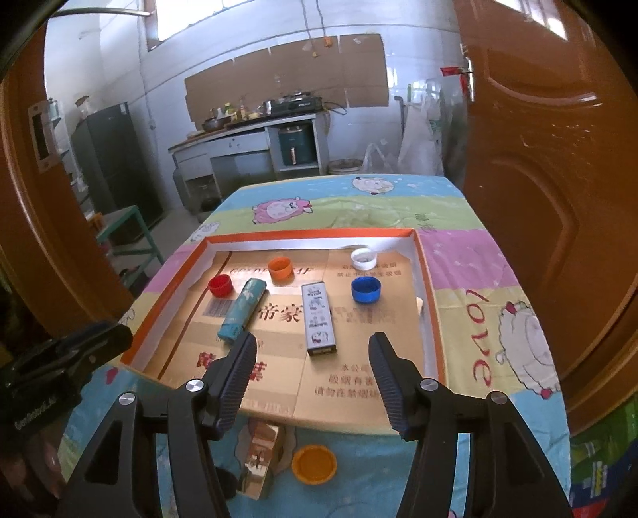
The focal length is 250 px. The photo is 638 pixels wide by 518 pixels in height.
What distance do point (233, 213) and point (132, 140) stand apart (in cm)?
257.3

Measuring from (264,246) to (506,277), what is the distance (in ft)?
1.08

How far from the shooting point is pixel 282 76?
1.52 metres

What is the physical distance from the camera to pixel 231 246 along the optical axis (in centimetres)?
35.1

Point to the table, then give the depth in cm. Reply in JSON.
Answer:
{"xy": [479, 279], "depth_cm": 24.7}

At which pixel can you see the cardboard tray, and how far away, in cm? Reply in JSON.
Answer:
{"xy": [429, 319], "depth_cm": 20.0}

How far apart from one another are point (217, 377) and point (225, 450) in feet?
0.42

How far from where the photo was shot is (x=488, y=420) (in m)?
0.05

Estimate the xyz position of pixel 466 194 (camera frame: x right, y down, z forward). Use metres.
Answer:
(0.628, -0.325, 0.841)

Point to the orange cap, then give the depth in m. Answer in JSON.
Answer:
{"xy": [314, 464], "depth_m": 0.132}

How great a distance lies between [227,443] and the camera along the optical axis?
0.502 ft

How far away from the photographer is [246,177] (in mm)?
1933

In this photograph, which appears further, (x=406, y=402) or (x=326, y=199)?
(x=326, y=199)

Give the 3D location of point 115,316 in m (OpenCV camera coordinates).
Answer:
(-0.294, 0.065, 0.272)

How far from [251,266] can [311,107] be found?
1390 millimetres

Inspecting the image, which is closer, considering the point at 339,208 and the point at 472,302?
the point at 472,302

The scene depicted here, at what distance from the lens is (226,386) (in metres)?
0.08

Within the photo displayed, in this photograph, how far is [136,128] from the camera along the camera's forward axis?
188.1 cm

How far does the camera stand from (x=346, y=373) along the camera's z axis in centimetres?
19.1

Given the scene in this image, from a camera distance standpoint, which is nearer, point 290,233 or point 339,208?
point 290,233
